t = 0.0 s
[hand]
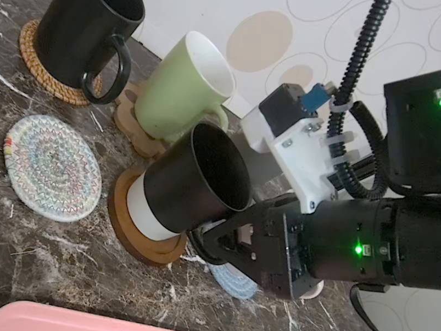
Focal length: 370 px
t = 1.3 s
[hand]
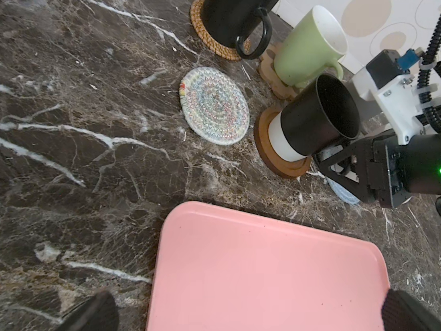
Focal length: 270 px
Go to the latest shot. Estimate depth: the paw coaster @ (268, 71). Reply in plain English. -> Close to 44.6cm.
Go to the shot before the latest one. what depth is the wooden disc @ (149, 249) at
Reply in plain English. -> Close to 37.7cm.
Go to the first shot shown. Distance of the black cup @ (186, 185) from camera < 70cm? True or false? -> True.
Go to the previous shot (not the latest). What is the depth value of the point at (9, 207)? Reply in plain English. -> It's about 27.7cm away.
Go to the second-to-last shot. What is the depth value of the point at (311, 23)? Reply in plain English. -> 68.9cm, roughly.
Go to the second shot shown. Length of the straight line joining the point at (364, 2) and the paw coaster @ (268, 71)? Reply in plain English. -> Straight line: 30.3cm.
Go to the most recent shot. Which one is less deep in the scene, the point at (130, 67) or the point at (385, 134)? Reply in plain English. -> The point at (385, 134), by the look of it.
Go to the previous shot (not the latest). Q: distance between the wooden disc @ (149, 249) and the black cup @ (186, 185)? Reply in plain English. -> 8.9cm or so.
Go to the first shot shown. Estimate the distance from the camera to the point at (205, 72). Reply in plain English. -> 48.5cm or so.
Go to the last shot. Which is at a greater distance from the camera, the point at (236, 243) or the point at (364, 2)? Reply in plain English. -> It's the point at (364, 2).
